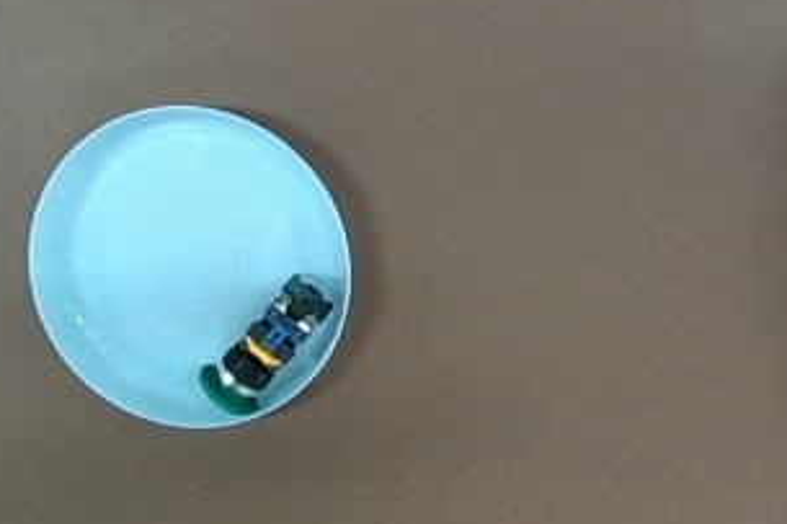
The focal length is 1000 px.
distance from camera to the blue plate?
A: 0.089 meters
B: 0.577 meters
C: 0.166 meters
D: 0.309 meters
B

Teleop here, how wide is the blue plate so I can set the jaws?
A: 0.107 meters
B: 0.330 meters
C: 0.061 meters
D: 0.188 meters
D

